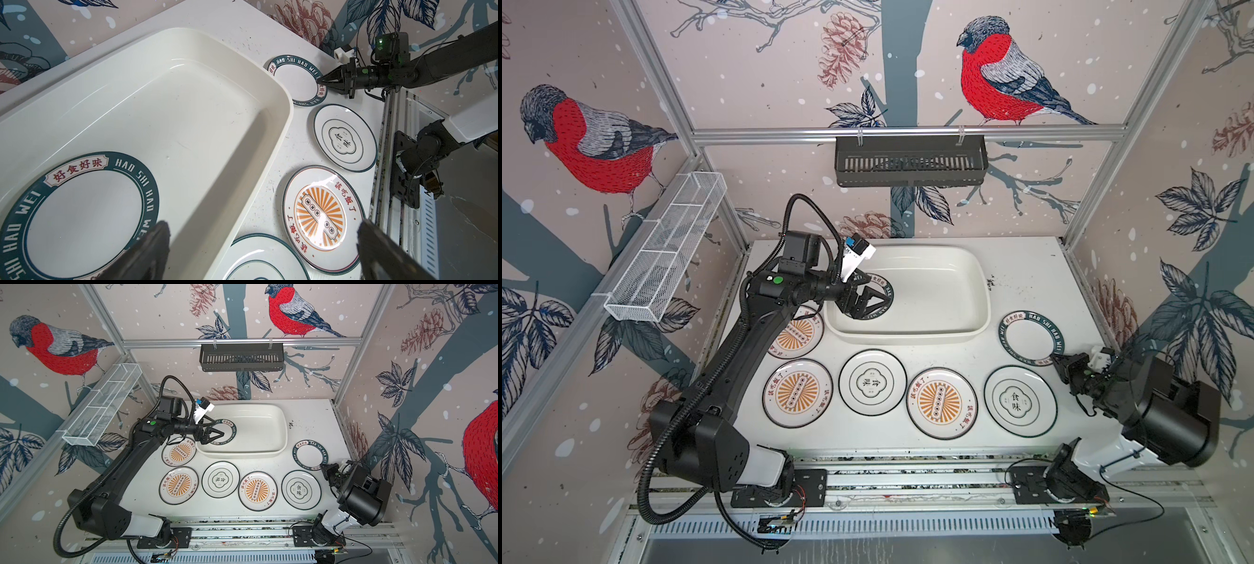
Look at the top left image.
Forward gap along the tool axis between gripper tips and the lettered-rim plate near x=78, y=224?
13.1 cm
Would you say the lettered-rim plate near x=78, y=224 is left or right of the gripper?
Left
